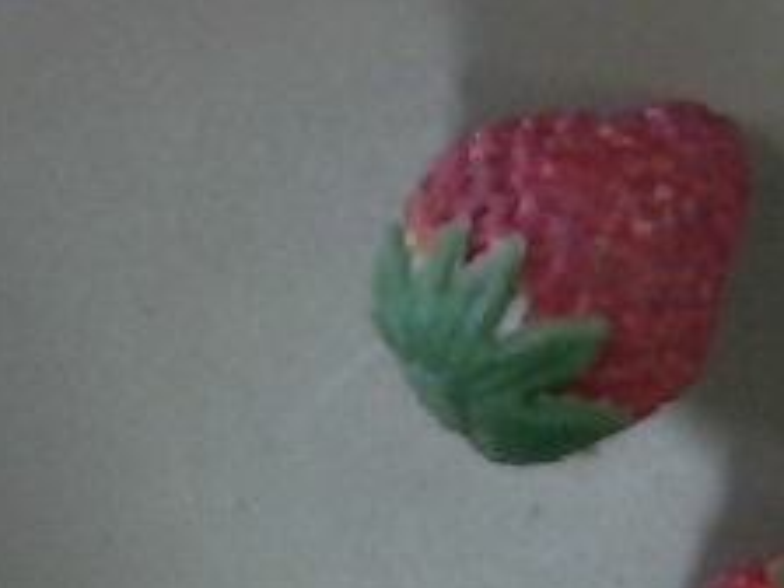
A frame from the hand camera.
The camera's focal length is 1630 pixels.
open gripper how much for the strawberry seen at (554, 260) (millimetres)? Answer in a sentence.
The width across the strawberry seen at (554, 260) works out to 34 mm.

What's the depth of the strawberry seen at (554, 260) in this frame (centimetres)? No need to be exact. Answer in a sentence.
The strawberry seen at (554, 260) appears at a camera distance of 15 cm.

